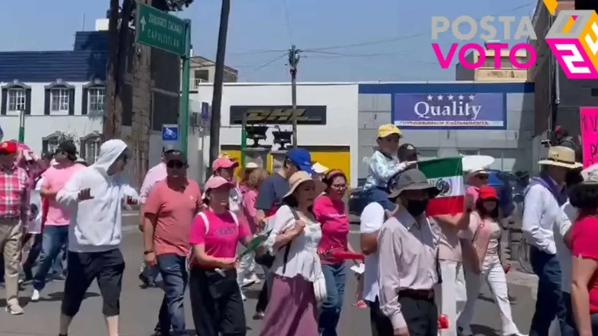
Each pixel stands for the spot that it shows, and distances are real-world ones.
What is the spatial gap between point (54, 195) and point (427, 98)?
1603 inches

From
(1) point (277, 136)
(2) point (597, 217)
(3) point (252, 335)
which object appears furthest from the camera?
(1) point (277, 136)

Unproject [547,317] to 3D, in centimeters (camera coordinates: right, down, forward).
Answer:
(208, 125, 704)

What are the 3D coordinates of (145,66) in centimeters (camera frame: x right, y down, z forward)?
(-667, -440, 3634)

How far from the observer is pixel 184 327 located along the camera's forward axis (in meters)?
7.59

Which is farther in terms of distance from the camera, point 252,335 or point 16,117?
point 16,117

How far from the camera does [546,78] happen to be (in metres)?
38.7

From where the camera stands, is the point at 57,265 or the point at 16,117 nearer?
the point at 57,265

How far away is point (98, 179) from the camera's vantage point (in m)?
7.21

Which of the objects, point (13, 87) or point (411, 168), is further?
point (13, 87)

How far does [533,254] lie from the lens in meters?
7.20

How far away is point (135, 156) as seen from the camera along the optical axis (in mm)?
37929

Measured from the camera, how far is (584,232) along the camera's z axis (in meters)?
4.59

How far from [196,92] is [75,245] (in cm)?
4741

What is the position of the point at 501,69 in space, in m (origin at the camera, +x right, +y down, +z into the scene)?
(13.08, -6.39, 54.35)

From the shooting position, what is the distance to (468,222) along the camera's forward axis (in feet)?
24.6

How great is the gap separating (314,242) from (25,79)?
1665 inches

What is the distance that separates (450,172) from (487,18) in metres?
32.5

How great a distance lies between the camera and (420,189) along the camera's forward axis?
512 centimetres

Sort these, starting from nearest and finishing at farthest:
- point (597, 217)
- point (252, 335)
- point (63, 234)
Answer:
point (597, 217) → point (252, 335) → point (63, 234)

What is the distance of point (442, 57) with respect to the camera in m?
37.8

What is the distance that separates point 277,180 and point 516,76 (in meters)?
48.8

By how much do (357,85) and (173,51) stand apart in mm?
32607
